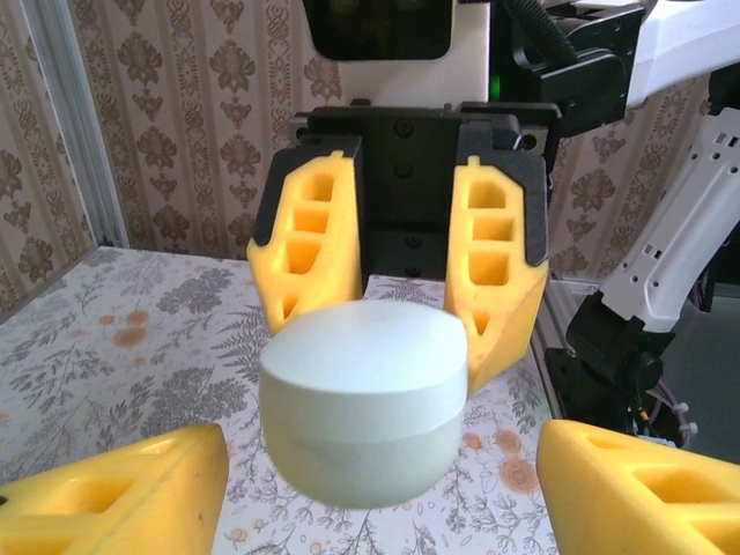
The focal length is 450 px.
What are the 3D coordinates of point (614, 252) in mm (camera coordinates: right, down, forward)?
(404, -43, 752)

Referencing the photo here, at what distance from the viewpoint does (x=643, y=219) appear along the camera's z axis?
716 mm

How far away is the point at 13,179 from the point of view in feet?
2.05

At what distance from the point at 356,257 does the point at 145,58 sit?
27.34 inches

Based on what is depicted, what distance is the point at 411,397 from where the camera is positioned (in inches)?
2.72

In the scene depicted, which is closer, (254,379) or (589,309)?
(589,309)

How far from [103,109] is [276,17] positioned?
0.32 metres

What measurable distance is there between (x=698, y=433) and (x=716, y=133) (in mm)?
343

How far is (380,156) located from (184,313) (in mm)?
550

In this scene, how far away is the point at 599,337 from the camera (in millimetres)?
448

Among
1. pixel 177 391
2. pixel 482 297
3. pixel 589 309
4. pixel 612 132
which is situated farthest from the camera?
pixel 612 132

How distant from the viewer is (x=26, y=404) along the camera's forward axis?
48.1 cm

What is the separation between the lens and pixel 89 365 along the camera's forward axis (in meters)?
0.53

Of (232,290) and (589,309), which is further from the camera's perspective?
(232,290)

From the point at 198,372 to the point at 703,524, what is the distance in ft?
1.80

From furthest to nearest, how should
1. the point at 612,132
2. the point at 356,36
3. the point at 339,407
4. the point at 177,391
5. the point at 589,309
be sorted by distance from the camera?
the point at 612,132
the point at 177,391
the point at 589,309
the point at 356,36
the point at 339,407

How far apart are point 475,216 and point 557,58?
0.13m

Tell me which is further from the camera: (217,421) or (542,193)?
(217,421)

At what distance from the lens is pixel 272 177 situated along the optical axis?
0.14m

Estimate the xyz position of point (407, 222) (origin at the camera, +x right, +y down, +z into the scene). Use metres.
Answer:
(0.013, -0.021, 0.173)

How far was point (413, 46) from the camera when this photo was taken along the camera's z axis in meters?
0.13

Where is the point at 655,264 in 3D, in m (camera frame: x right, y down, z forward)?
(0.253, -0.013, 0.401)

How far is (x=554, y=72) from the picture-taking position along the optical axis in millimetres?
208
